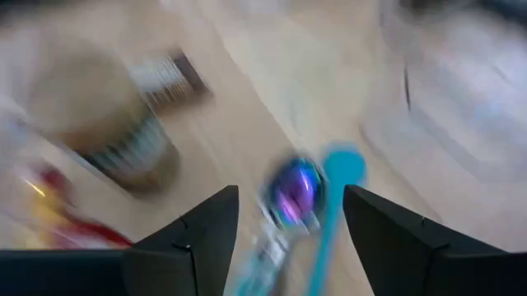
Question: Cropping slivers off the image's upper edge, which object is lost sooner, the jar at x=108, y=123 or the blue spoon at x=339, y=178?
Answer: The jar.

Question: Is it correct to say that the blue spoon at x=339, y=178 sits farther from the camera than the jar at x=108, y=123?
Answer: Yes.

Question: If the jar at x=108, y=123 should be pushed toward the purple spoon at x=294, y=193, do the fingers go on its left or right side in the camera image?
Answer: Left.

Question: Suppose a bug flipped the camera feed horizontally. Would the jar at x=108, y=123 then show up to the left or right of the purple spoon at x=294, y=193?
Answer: Right.

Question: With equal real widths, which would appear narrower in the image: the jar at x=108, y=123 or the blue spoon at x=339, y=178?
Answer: The blue spoon.

